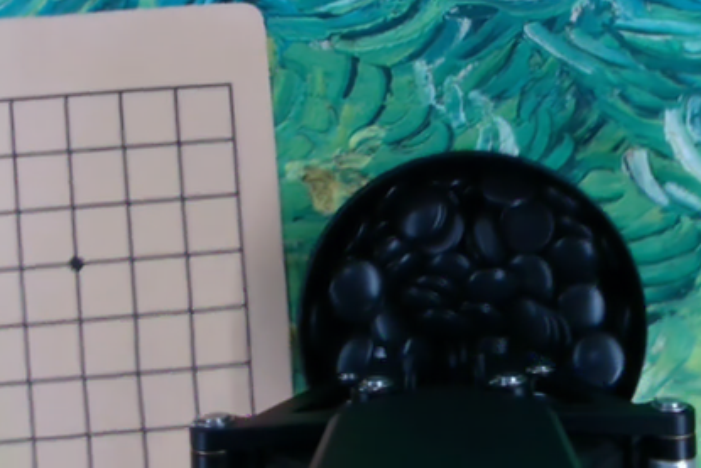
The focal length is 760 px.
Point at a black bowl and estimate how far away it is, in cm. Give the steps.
Pixel: (472, 259)
Opposite edges: (311, 266), (637, 278)
Size in the image = √((637 - 311)² + (278 - 266)²) = 326 px
Actual size ≈ 12.3 cm
Distance from the camera = focal length × actual size / size in the image = 760 × 12.3 / 326 = 28.7 cm
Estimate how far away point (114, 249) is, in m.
0.323
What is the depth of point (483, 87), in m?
0.333
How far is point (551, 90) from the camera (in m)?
0.332
